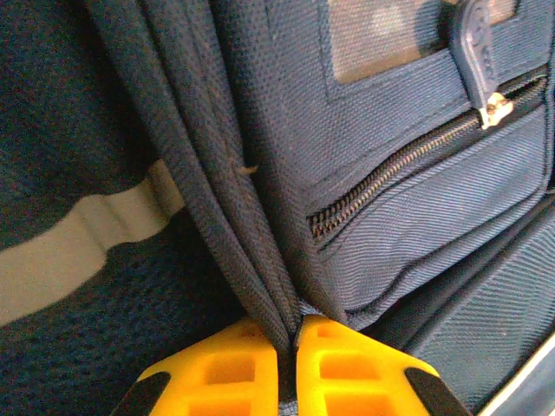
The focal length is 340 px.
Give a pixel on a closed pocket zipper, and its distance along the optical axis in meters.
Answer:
[390, 173], 0.110 meters

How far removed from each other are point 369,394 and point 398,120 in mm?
82

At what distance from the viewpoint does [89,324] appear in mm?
72

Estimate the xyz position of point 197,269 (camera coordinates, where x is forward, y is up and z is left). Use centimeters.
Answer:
(8.2, -1.5, 2.0)

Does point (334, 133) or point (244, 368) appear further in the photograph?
point (334, 133)

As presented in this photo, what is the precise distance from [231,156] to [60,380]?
0.06 metres

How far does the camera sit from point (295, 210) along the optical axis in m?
0.08

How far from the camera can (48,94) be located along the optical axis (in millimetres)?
60

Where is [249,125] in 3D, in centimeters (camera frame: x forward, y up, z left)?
(6.9, 1.7, 0.6)

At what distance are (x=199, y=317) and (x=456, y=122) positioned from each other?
0.365 ft

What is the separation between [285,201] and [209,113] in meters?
0.03

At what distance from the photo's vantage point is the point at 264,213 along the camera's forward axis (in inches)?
3.07

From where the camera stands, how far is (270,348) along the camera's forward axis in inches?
2.80

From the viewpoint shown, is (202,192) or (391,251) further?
(391,251)

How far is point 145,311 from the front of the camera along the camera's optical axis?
0.08 metres

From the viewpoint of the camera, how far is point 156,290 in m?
0.08

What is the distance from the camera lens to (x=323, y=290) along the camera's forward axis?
8.8cm

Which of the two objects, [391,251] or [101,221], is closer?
[101,221]
